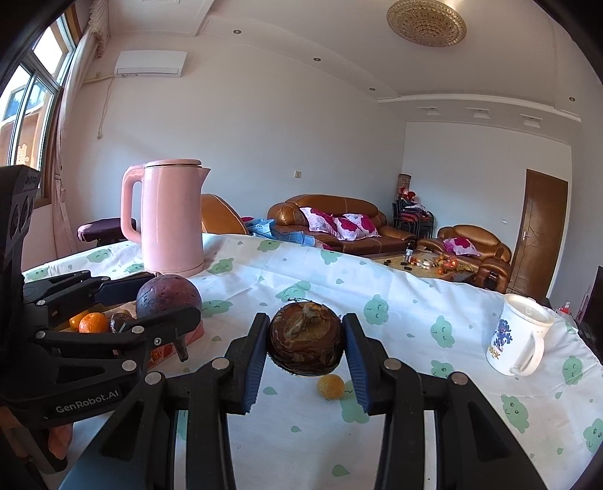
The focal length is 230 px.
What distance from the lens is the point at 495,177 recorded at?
2.756 m

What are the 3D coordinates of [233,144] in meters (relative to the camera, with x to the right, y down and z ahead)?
(-0.806, -1.320, 2.326)

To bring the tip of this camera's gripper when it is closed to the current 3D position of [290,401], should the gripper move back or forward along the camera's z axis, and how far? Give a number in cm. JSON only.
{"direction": "forward", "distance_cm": 5.9}

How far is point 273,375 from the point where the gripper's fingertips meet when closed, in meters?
0.127

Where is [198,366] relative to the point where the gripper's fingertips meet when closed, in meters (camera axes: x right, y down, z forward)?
(-0.114, 0.077, 0.079)

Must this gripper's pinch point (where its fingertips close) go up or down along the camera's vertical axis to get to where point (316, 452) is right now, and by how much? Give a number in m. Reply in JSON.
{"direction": "down", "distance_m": 0.116}

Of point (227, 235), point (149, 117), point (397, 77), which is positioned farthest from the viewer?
point (397, 77)

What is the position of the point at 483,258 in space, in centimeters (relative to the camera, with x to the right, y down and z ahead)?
(257.3, -1.8, 259.2)

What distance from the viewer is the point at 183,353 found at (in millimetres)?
138

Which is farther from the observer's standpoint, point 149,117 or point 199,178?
point 149,117

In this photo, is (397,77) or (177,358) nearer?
(177,358)

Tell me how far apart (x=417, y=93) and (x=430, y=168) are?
4.956 feet

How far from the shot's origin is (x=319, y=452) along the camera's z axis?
136mm

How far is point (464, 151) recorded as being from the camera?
123.19 inches

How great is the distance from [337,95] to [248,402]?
12.574ft

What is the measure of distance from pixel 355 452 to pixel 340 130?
3.692 meters

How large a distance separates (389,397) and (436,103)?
4324mm

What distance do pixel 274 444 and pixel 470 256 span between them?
344.3 centimetres

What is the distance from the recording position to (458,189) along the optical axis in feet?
11.001

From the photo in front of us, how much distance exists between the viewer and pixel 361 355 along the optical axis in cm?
8.2

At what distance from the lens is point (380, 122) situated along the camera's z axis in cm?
354.8

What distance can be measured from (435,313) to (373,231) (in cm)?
288.5

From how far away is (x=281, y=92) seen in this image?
239.7 centimetres

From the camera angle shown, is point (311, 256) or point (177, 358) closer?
point (177, 358)

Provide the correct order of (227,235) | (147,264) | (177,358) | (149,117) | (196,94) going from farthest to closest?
(196,94) → (149,117) → (227,235) → (147,264) → (177,358)

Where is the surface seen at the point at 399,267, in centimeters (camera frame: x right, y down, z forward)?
(73.2, 6.0, 168.3)

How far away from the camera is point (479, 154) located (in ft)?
9.563
